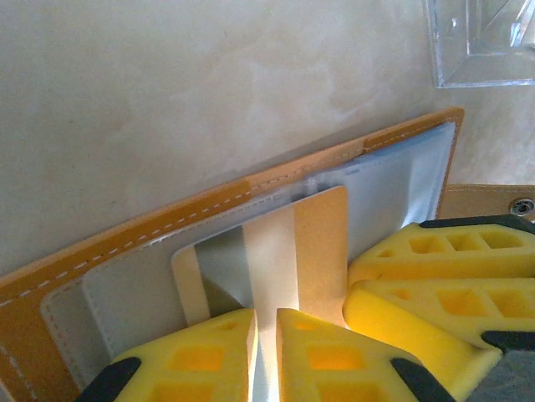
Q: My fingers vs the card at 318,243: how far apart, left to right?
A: 16 mm to the right
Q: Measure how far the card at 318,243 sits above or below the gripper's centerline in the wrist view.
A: 19 mm up
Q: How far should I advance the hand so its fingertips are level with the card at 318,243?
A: ~13 mm
